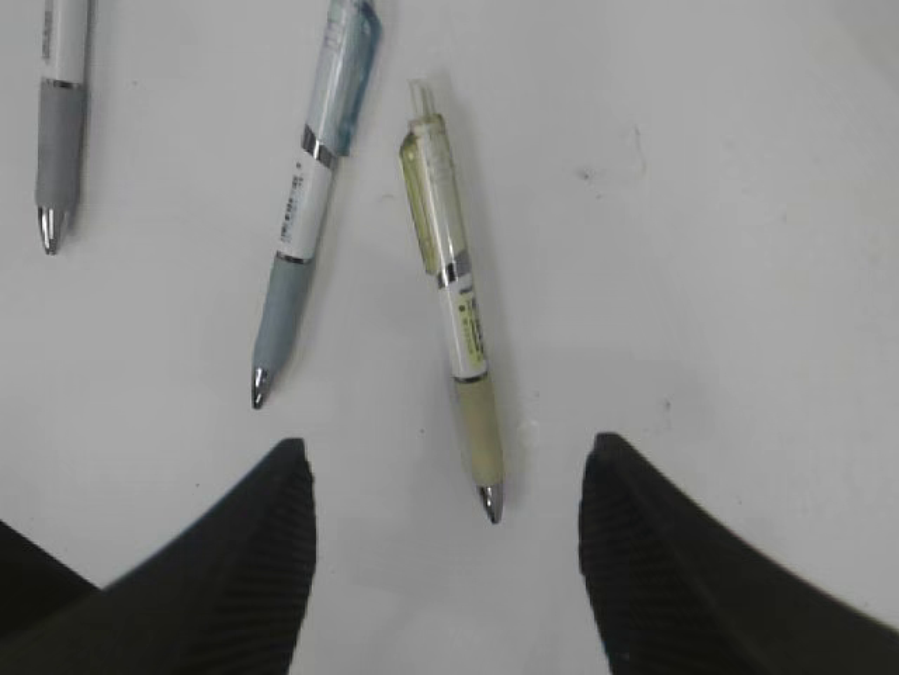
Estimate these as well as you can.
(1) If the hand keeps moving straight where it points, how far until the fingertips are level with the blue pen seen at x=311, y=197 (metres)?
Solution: Still 0.114 metres.
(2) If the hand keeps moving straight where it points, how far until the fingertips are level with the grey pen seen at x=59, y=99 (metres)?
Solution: Still 0.131 metres.
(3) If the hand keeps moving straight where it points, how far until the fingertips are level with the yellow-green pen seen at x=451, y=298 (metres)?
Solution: Still 0.105 metres.
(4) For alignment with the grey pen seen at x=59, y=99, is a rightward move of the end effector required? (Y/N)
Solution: N
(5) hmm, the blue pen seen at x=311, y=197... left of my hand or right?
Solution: For the blue pen seen at x=311, y=197, it's left.
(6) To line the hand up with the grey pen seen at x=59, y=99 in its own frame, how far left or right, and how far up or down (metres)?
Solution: Move 0.119 metres left and 0.043 metres up.
